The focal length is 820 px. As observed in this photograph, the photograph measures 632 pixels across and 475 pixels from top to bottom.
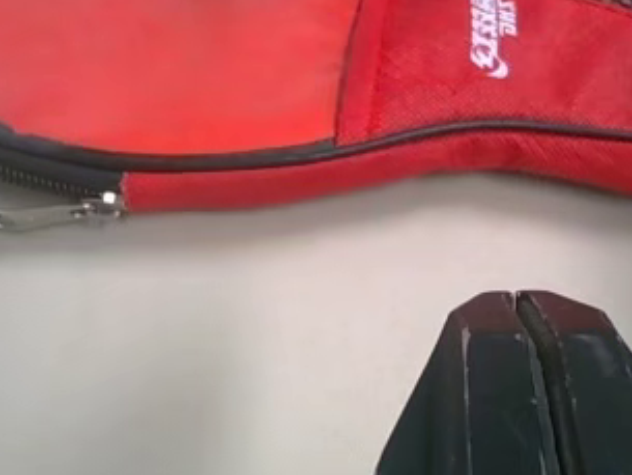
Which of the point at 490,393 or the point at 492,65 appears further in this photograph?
the point at 492,65

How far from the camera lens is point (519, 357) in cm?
7.3

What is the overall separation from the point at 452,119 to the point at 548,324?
14.2 cm

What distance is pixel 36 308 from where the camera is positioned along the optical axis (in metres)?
0.208

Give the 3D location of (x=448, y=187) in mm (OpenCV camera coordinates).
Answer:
(37, -14, 230)

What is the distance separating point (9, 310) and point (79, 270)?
18mm

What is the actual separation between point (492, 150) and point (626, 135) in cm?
3.7

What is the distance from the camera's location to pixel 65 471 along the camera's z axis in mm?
187

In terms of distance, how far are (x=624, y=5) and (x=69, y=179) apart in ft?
0.541

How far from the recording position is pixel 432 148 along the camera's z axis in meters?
0.214

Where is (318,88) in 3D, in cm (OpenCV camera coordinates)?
(0.1, -4.0, 22.4)

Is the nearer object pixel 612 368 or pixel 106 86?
pixel 612 368

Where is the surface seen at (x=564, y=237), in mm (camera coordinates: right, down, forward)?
(69, 0, 222)

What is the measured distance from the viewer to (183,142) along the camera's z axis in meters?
0.212

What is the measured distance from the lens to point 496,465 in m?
0.063

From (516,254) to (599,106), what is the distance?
47mm

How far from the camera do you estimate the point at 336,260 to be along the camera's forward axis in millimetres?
217

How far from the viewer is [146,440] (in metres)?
0.190

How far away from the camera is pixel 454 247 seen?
0.220 m

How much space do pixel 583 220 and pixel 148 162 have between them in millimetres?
117

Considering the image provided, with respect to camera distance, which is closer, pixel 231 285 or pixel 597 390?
pixel 597 390
